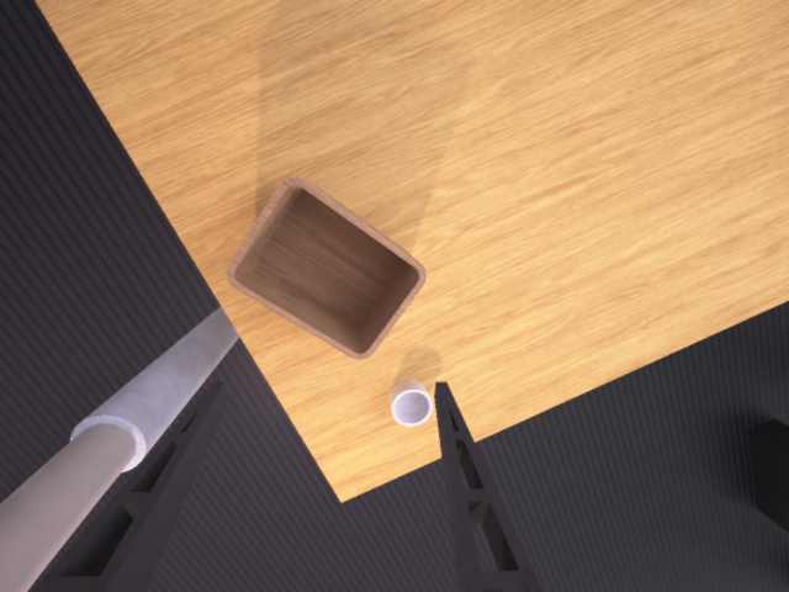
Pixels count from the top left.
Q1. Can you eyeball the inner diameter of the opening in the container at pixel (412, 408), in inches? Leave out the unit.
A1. 2.0

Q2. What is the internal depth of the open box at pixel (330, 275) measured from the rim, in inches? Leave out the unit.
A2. 4.0

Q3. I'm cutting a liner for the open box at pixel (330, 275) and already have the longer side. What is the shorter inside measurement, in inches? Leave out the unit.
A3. 4.4

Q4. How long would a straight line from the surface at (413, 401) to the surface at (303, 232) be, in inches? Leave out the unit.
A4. 11.2

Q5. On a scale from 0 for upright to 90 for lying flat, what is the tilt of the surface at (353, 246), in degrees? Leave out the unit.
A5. 90

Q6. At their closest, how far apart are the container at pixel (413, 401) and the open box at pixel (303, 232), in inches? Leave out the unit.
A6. 4.1

